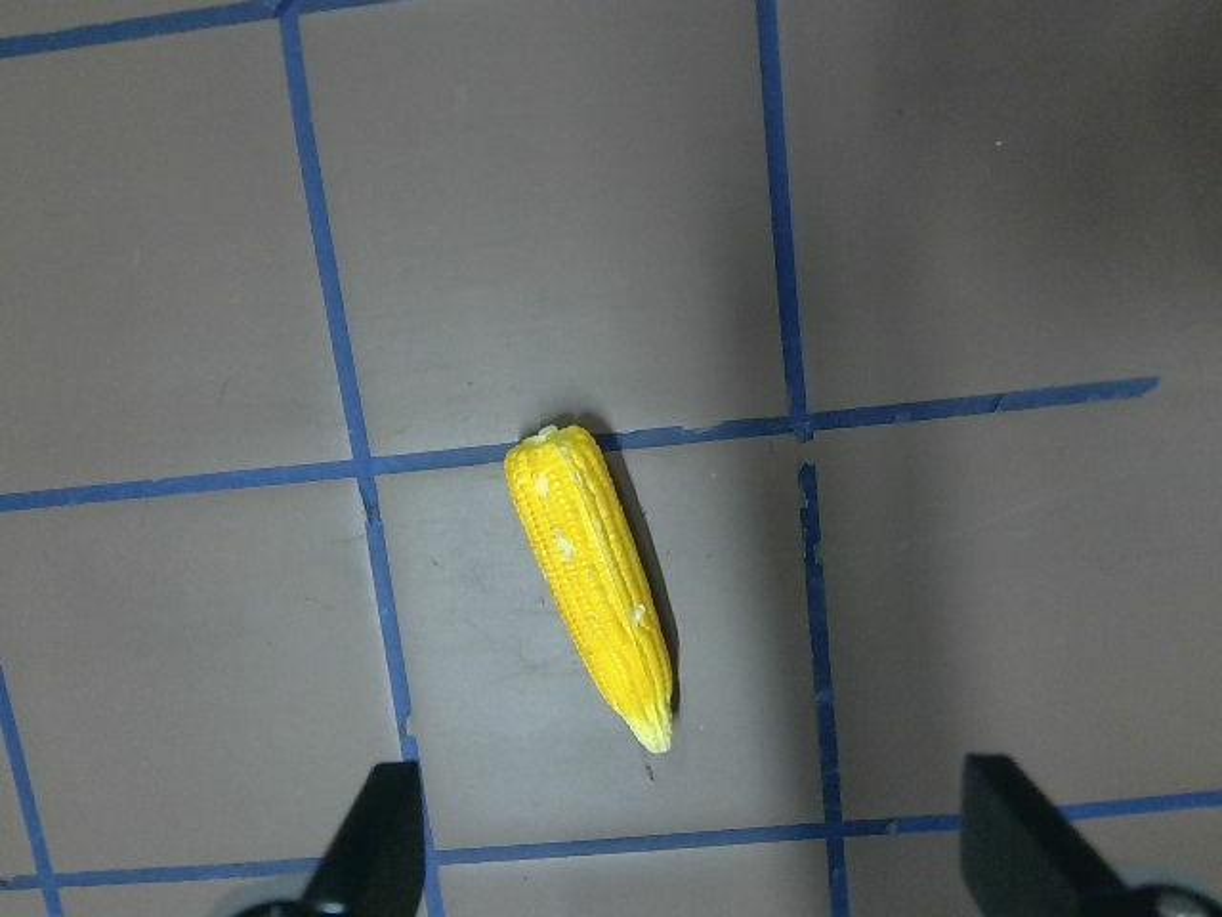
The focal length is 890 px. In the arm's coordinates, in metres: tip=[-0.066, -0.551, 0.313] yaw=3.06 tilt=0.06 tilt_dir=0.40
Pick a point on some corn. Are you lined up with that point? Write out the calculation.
Corn: at (562, 488)
Spot straight below the gripper: (673, 487)
Gap right in the image ≈ -0.053 m
Gap up in the image ≈ 0.009 m
Image right, in the arm's axes = (cos(yaw), sin(yaw)) = (cos(3.06), sin(3.06)) = (-0.997, 0.082)
Image up, in the arm's axes = (-sin(yaw), cos(yaw)) = (-0.082, -0.997)
Move = gap right · image right + gap up · image up = -0.053 · (-0.997, 0.082) + 0.009 · (-0.082, -0.997) = (0.052, -0.013) m
Goal = tip + move = (-0.066, -0.551) + (0.052, -0.013) = (-0.014, -0.564) m
Distance to move = √(0.052² + (-0.013)²) = 0.054 m
Lined up (within 0.02 m)? 0.054 ≥ 0.02, so no
